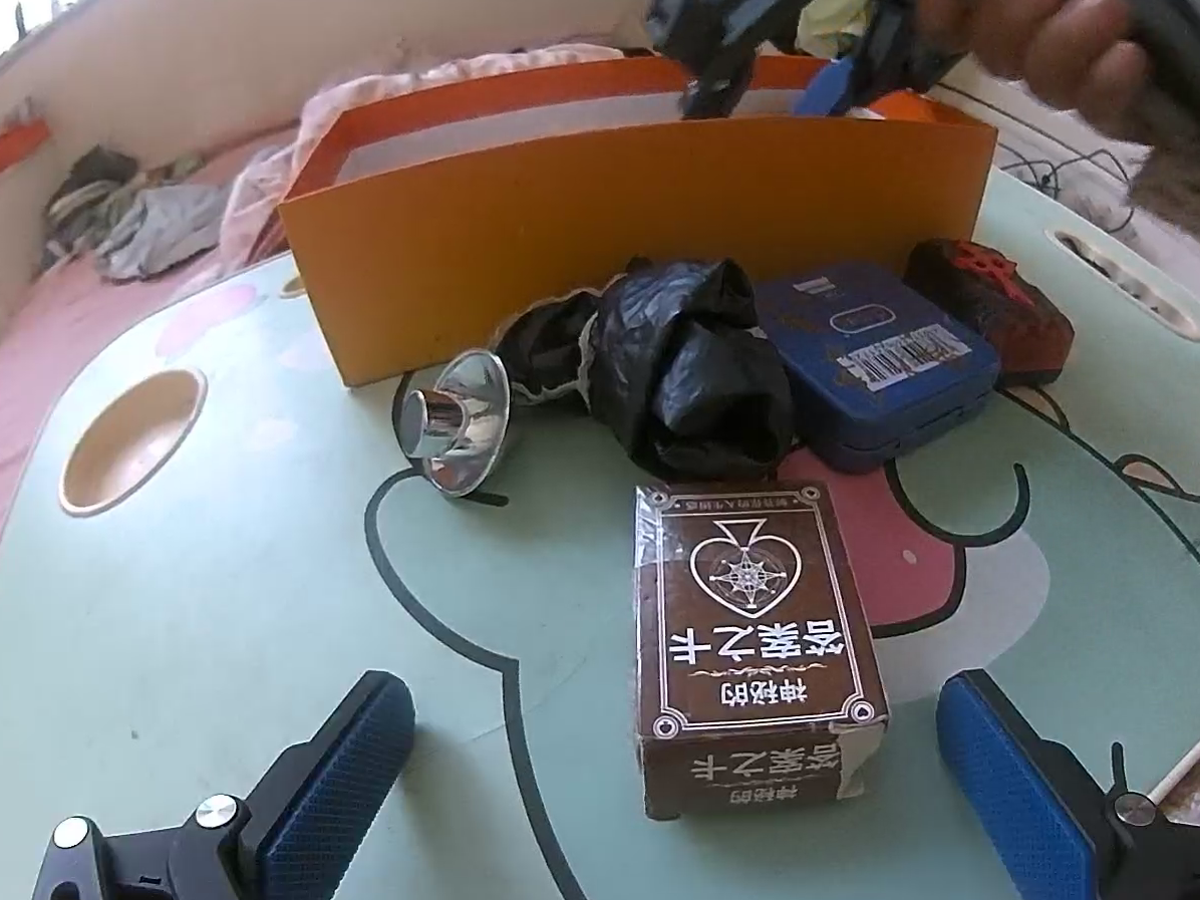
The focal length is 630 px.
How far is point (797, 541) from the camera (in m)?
0.109
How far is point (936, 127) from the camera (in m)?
0.165
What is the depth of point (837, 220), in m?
0.185
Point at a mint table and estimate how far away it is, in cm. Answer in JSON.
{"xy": [174, 618], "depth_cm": 12.3}
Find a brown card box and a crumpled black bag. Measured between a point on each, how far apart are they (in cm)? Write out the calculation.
Brown card box: at (746, 618), depth ≈ 9.8 cm
Crumpled black bag: at (698, 367), depth ≈ 12.3 cm
Difference across the image ≈ 4.6 cm
Depth difference = 12.3 - 9.8 = 2.5 cm
Straight-line distance = √(difference across the image² + depth difference²) = √(4.6² + 2.5²) = 5.2 cm
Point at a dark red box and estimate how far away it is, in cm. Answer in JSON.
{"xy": [992, 300], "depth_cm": 16.6}
